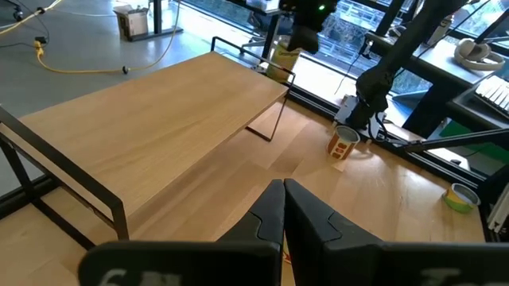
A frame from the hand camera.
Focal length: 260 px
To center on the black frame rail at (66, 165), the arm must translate left.
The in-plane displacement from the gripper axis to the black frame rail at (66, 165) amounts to 18.4 cm left and 4.1 cm down.
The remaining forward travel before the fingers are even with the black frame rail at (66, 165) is 11.5 cm.
